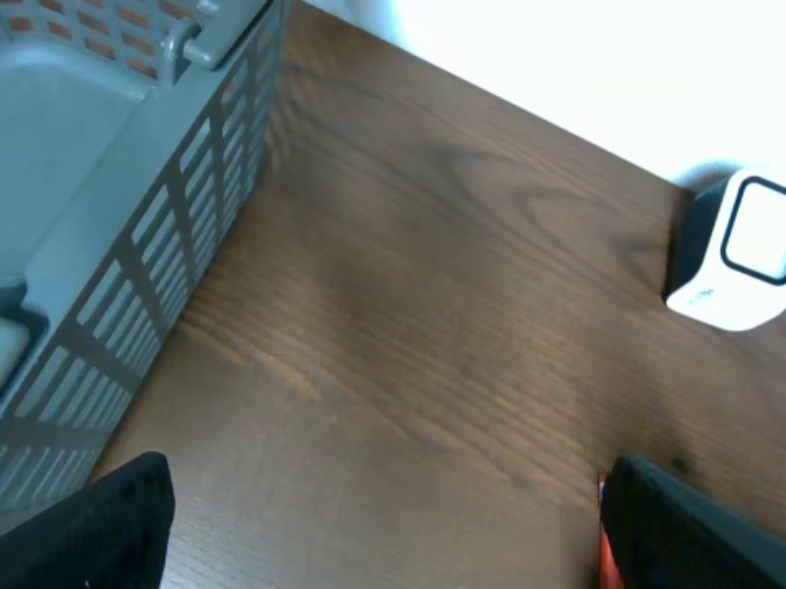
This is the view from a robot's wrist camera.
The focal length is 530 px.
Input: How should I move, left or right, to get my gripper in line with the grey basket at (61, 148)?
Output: left
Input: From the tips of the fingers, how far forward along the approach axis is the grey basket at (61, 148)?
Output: That'd be 0.35 m.
